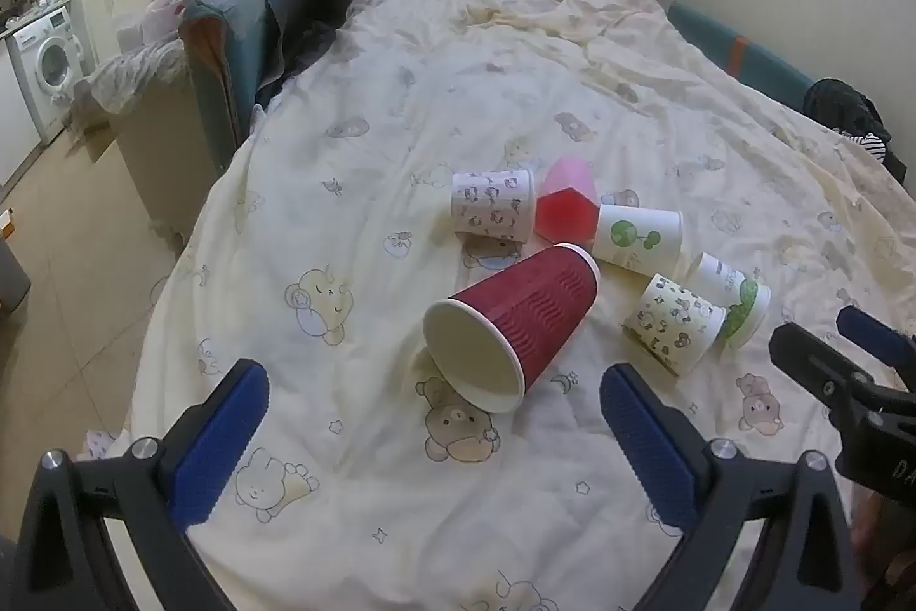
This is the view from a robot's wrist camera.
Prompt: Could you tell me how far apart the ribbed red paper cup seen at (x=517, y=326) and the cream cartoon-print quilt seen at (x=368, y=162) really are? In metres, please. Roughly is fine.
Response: approx 0.26 metres

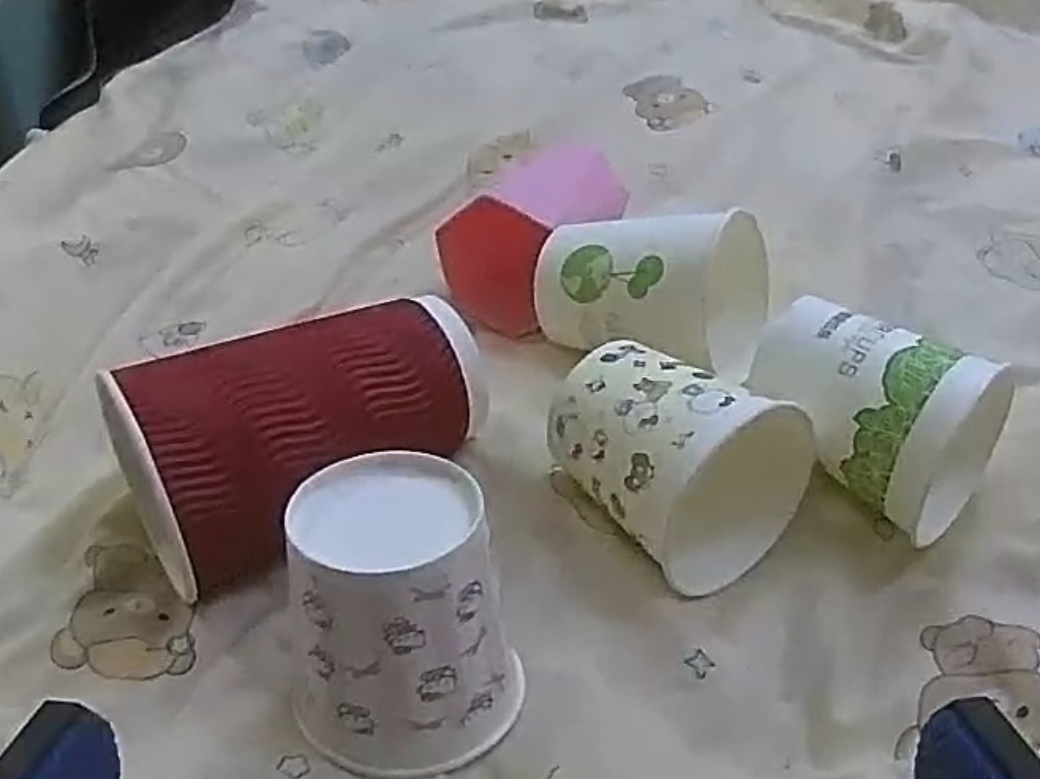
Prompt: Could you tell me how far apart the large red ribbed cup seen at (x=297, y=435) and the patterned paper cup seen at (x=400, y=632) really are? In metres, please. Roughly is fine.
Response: approx 0.10 metres

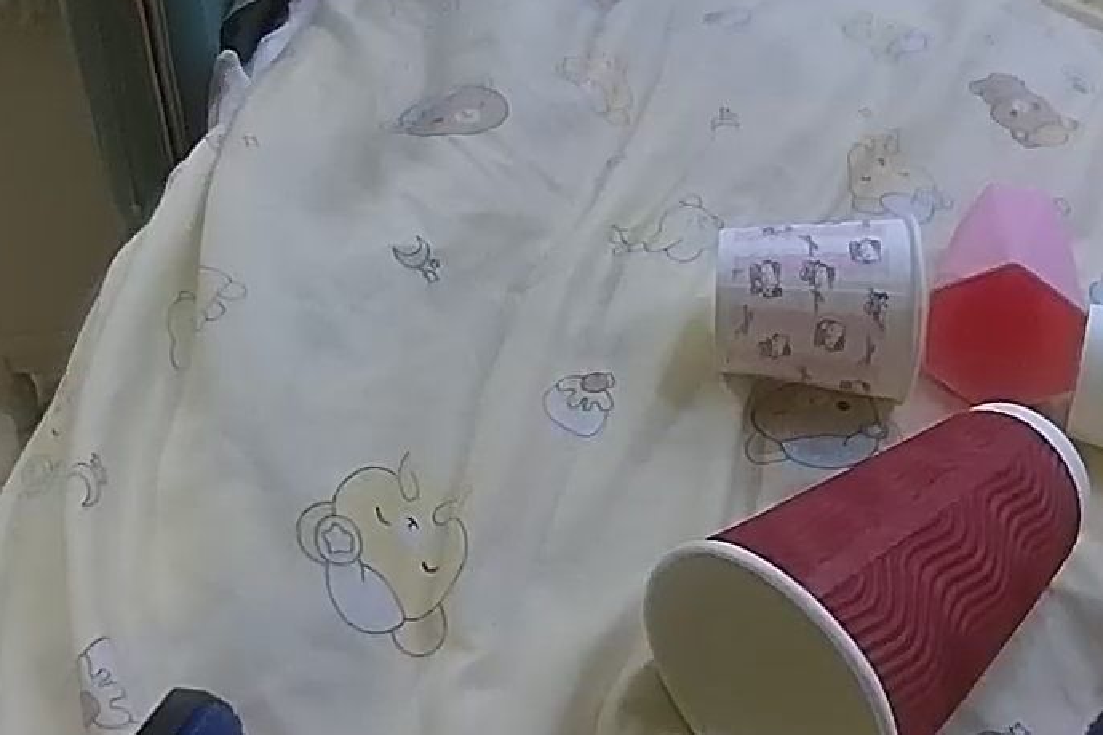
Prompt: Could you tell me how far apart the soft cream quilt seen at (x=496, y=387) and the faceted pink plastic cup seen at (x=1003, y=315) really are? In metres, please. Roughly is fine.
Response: approx 0.19 metres

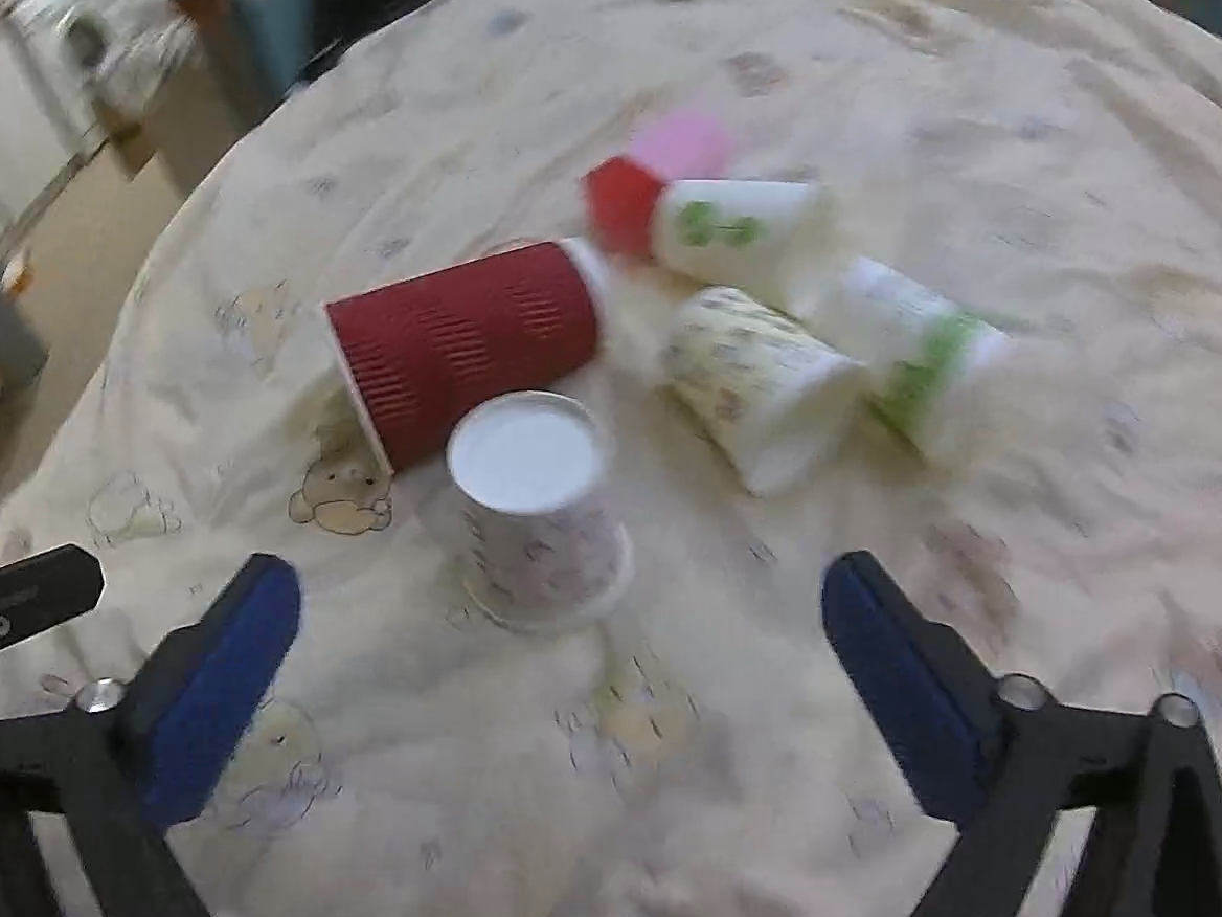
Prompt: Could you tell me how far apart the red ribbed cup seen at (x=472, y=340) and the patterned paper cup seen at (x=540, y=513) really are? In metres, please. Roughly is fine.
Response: approx 0.10 metres

